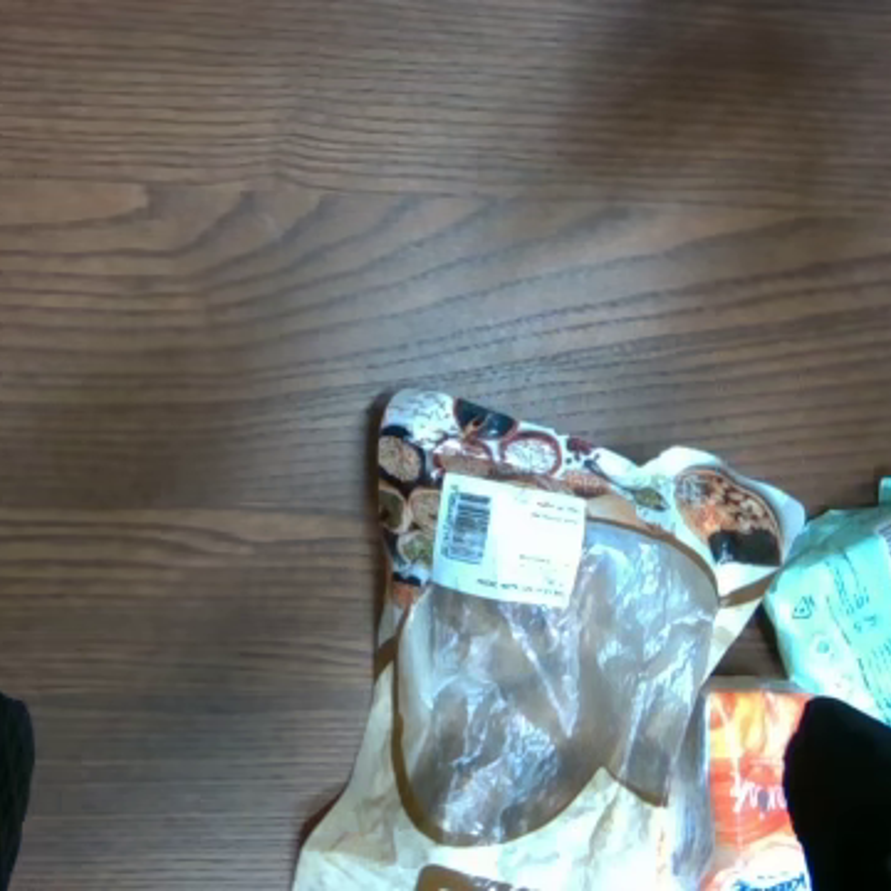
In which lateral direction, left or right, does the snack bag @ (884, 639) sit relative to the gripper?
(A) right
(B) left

A

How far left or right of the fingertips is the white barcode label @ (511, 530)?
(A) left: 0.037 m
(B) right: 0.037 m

B

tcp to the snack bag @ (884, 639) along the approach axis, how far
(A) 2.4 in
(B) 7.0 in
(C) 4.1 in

B

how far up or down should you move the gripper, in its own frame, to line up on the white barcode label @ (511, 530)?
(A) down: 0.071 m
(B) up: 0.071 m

A

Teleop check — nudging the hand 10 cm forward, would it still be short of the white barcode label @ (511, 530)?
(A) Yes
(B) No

A

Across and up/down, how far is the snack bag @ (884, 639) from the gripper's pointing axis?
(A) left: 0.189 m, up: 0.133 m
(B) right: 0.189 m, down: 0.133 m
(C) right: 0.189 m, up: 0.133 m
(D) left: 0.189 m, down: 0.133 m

B

